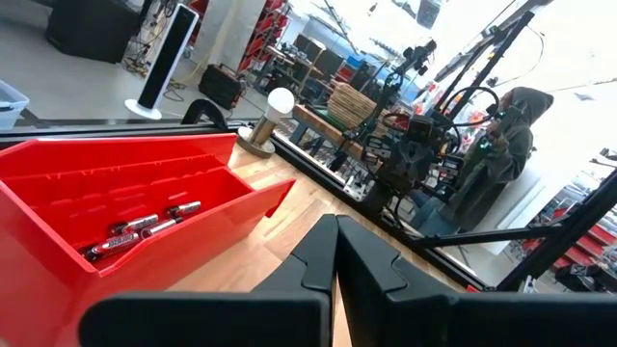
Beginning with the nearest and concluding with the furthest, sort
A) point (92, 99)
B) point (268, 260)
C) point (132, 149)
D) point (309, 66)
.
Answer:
1. point (132, 149)
2. point (268, 260)
3. point (92, 99)
4. point (309, 66)

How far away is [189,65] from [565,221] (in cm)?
474.5

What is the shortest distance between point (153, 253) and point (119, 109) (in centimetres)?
276.0

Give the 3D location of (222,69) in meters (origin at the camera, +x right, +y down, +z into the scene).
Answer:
(-1.132, -1.367, 3.994)

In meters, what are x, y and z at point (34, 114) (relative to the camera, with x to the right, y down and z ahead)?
(-1.632, -0.368, 1.825)

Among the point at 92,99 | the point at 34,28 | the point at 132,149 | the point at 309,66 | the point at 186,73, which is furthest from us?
the point at 309,66

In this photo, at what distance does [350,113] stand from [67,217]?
2046 millimetres

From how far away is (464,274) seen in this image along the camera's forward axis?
0.762 metres

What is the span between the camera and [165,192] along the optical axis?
34.7 cm

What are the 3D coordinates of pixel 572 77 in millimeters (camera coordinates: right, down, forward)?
(3123, -1180, 3684)

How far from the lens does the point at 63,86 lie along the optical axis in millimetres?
2285

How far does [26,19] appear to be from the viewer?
288.1cm

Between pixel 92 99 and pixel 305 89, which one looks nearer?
pixel 92 99

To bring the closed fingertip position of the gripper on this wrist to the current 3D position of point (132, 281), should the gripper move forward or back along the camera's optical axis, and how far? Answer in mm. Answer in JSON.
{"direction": "forward", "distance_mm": 88}

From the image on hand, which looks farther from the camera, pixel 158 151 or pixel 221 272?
pixel 221 272

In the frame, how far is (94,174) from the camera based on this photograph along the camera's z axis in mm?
244

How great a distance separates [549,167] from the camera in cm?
432.1

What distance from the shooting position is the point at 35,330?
0.177 metres

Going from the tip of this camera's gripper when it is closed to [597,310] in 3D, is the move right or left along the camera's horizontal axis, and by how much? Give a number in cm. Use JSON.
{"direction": "right", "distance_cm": 2.3}

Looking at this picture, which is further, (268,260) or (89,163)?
(268,260)

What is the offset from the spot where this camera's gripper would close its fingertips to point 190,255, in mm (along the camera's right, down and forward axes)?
(-114, 50, 160)

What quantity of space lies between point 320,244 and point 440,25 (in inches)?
200.39

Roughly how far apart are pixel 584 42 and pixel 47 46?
5.335 m

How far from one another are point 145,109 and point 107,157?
9.235ft

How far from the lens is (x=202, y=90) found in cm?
404.5

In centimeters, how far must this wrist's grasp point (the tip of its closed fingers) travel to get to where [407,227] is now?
75.0

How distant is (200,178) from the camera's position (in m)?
0.392
